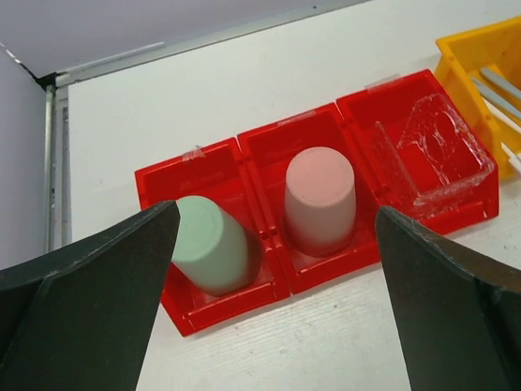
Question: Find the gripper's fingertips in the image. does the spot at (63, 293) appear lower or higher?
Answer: Lower.

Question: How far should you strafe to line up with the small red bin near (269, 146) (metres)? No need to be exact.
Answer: Left 0.02 m.

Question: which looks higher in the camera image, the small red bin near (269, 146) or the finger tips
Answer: The small red bin near (269, 146).

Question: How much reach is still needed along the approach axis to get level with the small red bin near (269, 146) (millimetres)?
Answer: 218 mm.

